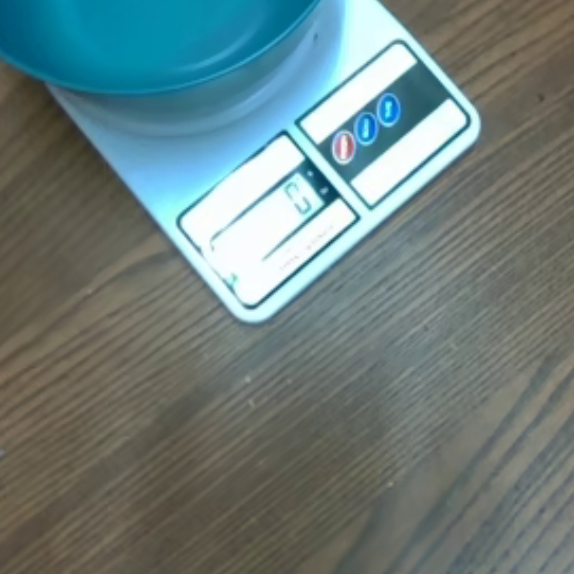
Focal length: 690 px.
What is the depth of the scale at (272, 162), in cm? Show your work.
Real size ~ 15.2 cm
Edge pixels: (150, 211), (390, 15)
Size in the image = sqrt((390 - 150)**2 + (211 - 15)**2) = 310 px
Depth = focal length * real size / size in the image = 690 * 15.2 / 310 = 33.8 cm
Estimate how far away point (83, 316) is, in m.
0.335
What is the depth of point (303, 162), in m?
0.329
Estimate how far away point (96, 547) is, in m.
0.311
